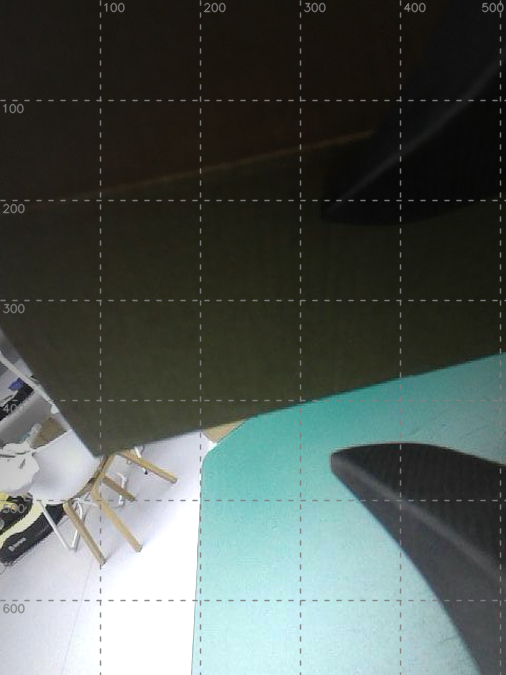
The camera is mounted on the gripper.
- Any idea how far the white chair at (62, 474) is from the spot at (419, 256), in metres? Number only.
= 2.543
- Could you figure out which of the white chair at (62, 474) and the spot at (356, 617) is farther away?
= white chair at (62, 474)
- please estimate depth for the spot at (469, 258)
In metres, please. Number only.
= 0.138
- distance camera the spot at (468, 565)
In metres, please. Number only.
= 0.068
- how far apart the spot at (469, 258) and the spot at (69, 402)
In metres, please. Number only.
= 0.116
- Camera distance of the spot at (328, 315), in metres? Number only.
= 0.141
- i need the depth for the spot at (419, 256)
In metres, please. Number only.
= 0.134
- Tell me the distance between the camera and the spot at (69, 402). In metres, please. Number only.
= 0.148
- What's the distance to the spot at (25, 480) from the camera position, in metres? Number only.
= 2.299
